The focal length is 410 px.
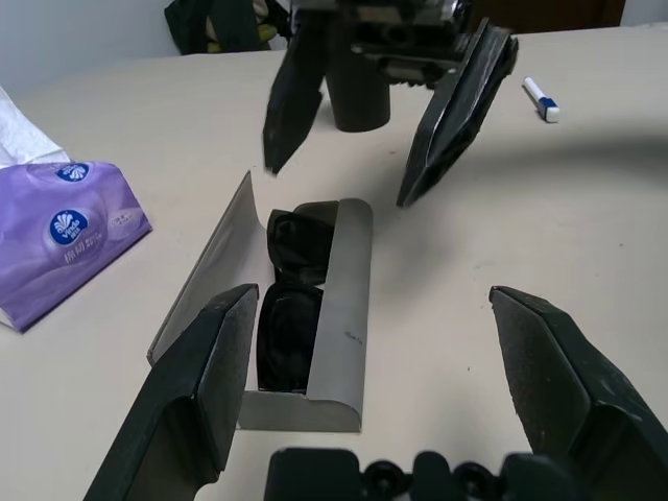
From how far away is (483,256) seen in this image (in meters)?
0.244

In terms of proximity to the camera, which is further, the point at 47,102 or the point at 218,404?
the point at 47,102

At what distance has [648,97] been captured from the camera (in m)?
0.370

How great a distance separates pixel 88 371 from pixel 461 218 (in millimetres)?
248

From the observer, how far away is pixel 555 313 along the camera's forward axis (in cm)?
9.4

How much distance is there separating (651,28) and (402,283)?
0.558 metres

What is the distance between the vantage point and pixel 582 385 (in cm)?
7.5

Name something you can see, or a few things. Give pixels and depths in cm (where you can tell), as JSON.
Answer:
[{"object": "purple tissue pack", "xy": [73, 224], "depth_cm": 27.6}, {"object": "sunglasses", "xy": [289, 331], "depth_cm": 19.4}, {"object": "glasses case", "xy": [347, 350]}]

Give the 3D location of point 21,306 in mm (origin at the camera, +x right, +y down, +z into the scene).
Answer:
(-199, 34, 255)

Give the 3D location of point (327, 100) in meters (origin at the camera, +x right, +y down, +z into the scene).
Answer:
(-0.009, -0.195, 0.517)

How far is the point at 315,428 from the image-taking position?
0.571 feet

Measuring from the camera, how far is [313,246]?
25.1 centimetres

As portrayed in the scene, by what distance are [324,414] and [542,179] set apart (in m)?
0.238

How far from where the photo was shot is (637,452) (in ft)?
0.213

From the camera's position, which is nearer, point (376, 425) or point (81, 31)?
point (376, 425)

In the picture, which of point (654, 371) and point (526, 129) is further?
point (526, 129)

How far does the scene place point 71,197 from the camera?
0.278m

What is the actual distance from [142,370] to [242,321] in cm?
14.8
